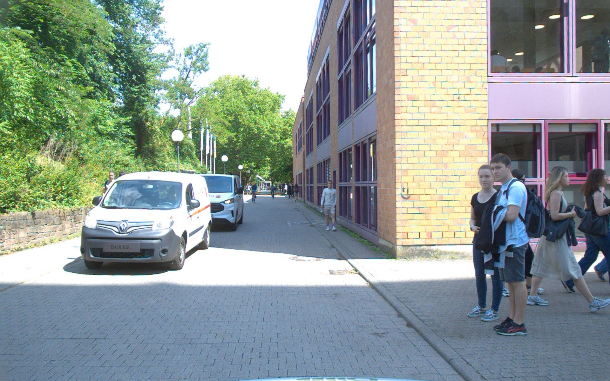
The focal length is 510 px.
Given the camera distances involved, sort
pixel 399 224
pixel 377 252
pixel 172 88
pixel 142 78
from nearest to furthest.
pixel 399 224, pixel 377 252, pixel 142 78, pixel 172 88

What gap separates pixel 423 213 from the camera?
35.4ft

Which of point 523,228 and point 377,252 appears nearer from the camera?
point 523,228

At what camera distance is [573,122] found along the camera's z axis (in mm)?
10998

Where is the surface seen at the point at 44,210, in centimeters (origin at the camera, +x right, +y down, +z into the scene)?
(-683, 57, 1318)

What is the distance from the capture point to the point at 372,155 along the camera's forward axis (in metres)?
14.2

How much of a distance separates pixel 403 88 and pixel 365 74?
3.94m

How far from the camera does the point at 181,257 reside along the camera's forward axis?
9543 mm

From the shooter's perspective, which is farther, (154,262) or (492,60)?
(492,60)

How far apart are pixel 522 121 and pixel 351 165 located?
882cm

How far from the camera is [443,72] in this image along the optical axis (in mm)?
10787

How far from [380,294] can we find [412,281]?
3.09 ft

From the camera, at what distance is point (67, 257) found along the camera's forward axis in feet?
36.2

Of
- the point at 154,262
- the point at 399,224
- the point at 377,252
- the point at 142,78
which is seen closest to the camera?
the point at 154,262

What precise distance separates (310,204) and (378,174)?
82.5 feet

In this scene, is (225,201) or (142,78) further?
(142,78)

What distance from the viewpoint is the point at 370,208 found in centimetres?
1506

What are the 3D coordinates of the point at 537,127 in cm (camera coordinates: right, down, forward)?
(490, -124, 1105)

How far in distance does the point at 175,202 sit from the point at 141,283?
2920mm

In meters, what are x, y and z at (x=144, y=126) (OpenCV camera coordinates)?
(-13.89, -4.86, 42.95)

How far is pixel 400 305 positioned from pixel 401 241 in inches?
160

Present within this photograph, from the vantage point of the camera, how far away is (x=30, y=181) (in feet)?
47.7

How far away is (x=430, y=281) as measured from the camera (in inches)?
328
